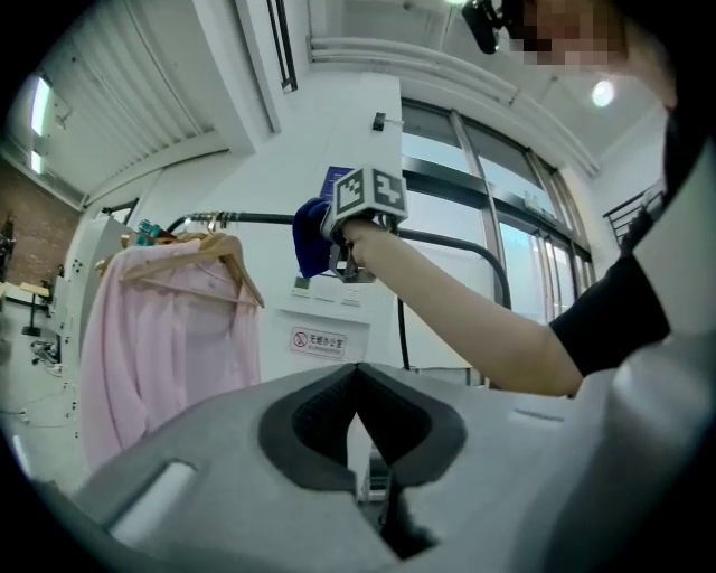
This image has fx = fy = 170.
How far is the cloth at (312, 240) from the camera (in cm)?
32.0
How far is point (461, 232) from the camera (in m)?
1.276
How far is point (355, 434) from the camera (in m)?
0.625
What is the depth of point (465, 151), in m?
1.516
